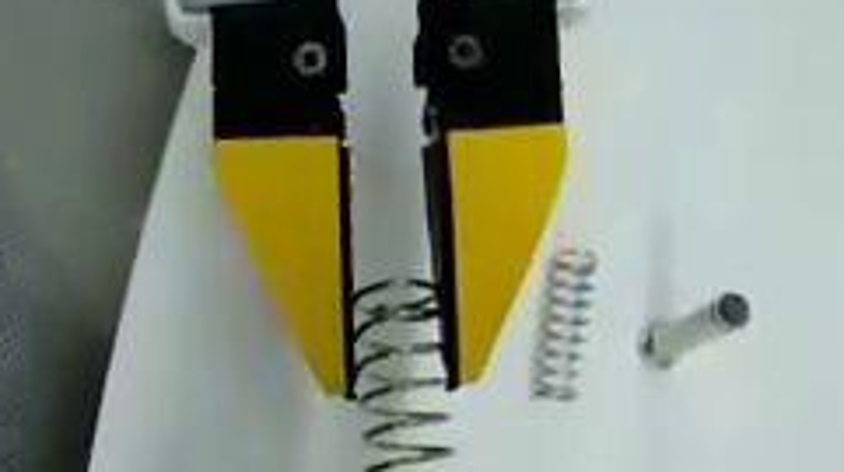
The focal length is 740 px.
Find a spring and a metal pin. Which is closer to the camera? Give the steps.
Spring: pixel (565, 305), depth ≈ 25.3 cm
Metal pin: pixel (723, 316), depth ≈ 19.5 cm
Depths: 19.5 < 25.3
Closer: metal pin
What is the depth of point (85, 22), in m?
0.26
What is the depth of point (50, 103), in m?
0.25
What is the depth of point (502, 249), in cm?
12.4
